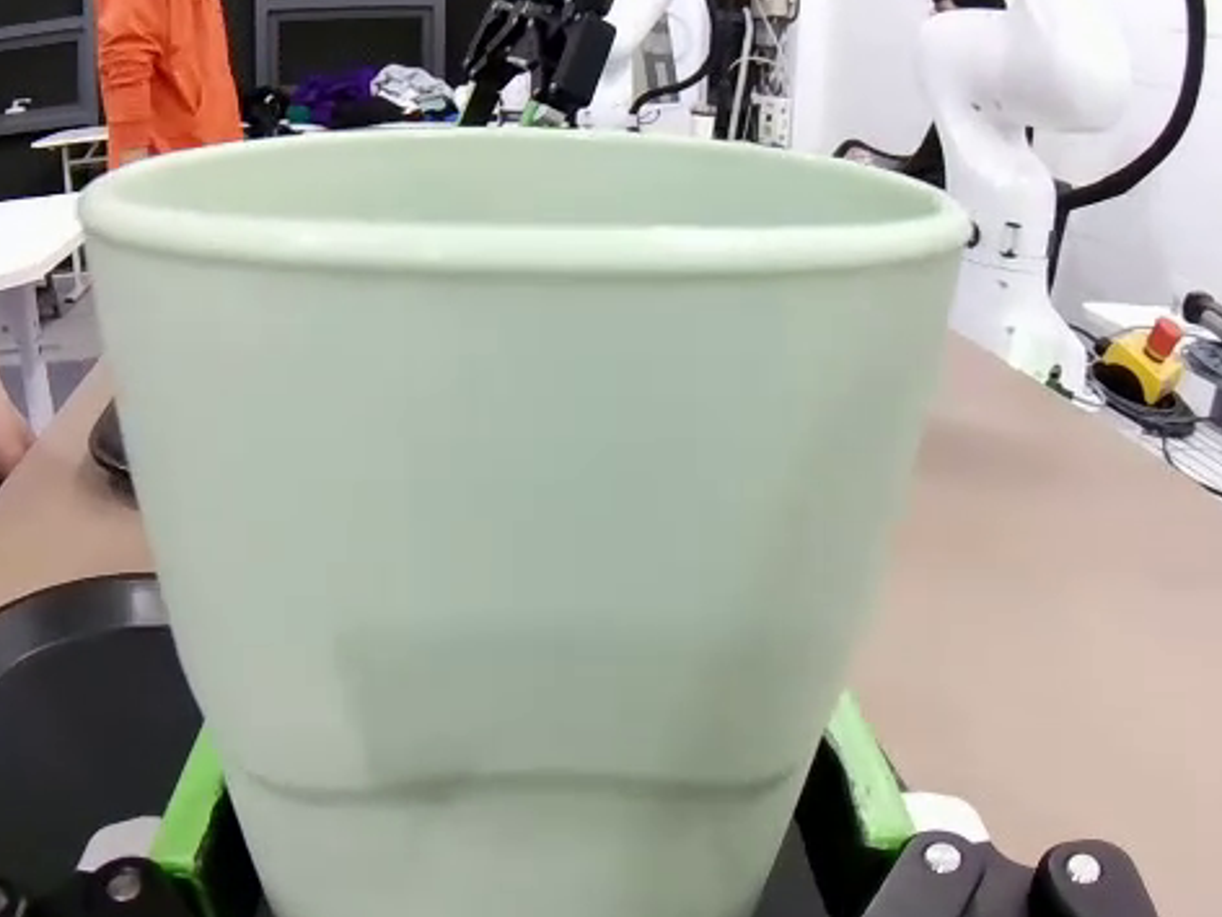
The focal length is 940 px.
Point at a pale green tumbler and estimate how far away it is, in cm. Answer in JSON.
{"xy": [524, 426], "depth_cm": 5.7}
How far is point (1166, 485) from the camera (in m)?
0.41
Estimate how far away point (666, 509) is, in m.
0.06
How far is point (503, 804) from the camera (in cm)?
7.3
